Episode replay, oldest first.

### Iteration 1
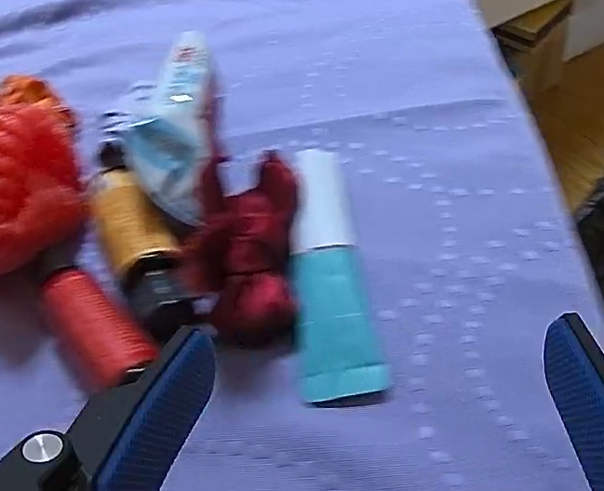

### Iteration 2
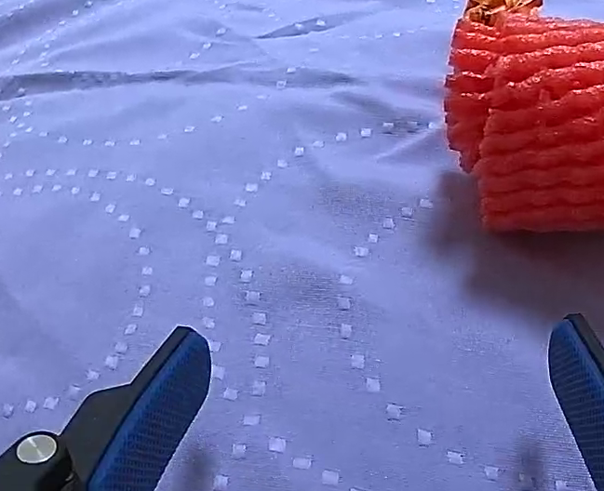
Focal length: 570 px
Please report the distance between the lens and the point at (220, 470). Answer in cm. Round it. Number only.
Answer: 13
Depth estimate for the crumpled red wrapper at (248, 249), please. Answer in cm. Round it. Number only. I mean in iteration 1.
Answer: 18
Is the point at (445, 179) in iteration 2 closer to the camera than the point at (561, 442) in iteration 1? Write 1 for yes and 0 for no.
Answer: 0
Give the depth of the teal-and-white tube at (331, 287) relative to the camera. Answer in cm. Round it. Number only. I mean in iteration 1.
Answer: 17
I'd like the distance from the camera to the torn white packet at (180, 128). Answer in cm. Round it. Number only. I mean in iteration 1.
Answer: 20
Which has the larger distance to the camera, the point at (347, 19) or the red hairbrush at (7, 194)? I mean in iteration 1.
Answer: point at (347, 19)
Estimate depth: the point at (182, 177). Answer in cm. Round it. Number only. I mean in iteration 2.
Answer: 19
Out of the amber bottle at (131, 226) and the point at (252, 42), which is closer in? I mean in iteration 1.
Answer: amber bottle at (131, 226)
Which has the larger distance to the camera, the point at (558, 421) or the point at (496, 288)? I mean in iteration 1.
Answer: point at (496, 288)
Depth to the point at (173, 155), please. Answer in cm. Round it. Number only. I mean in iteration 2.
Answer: 20
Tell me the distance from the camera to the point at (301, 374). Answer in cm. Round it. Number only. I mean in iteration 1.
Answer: 16
